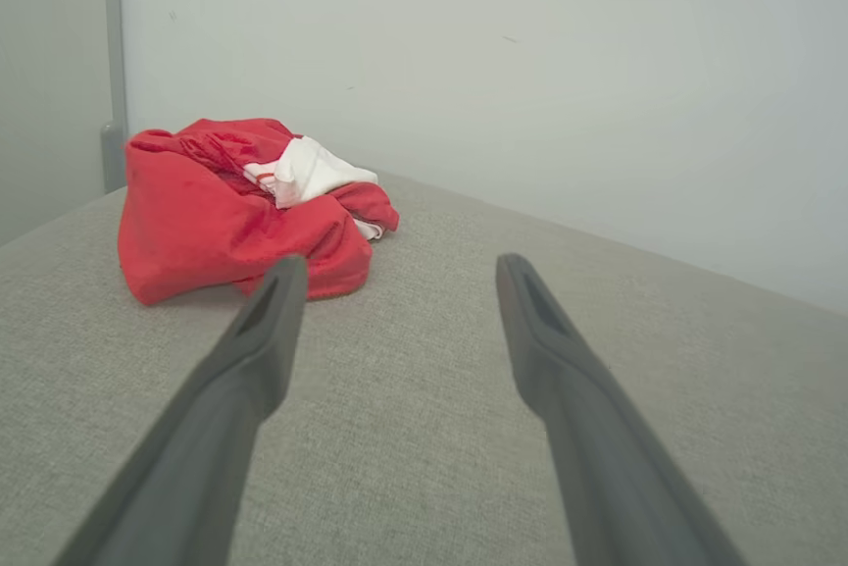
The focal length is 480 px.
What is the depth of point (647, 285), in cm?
42.0
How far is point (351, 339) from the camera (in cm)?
29.0
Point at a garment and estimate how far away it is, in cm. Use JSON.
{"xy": [215, 222], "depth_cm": 27.1}
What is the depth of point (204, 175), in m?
0.284
